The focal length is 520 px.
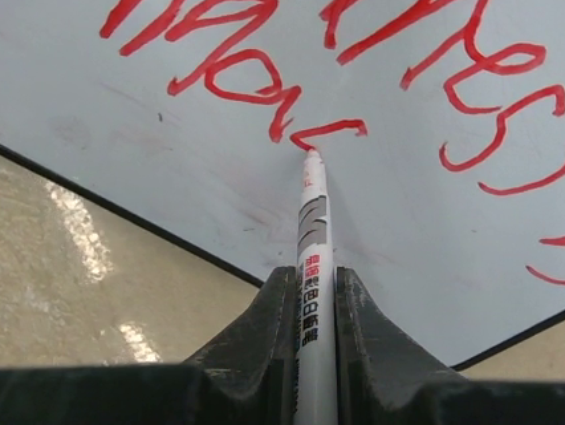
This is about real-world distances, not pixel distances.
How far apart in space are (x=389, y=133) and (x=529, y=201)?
2.44 inches

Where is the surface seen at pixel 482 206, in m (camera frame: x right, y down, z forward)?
(0.077, -0.002, 0.197)

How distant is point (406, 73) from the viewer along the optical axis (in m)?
0.165

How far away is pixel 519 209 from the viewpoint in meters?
0.195

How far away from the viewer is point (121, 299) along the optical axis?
0.263 meters

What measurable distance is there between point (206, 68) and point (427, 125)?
0.077 metres

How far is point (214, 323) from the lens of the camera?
270 mm

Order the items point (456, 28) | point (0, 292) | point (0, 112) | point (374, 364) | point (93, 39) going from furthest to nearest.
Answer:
point (0, 292) → point (0, 112) → point (93, 39) → point (456, 28) → point (374, 364)

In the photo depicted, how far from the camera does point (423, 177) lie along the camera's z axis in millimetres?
192

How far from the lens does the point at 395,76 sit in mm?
166

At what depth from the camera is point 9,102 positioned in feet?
0.656

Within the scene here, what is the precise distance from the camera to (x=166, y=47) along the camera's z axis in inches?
6.82

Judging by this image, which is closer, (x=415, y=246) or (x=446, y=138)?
(x=446, y=138)

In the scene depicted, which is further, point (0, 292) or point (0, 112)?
point (0, 292)

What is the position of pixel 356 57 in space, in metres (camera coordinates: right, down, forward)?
(0.023, -0.049, 0.164)

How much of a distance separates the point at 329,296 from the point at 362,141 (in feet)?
0.244

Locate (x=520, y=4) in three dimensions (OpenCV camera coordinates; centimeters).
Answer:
(6.8, -5.9, 14.3)

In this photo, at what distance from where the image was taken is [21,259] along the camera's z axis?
25.5cm

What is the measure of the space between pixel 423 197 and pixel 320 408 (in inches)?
4.65

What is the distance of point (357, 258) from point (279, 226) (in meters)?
0.037

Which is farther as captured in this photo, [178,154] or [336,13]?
[178,154]

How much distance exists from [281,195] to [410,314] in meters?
0.091

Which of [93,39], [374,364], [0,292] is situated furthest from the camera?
[0,292]
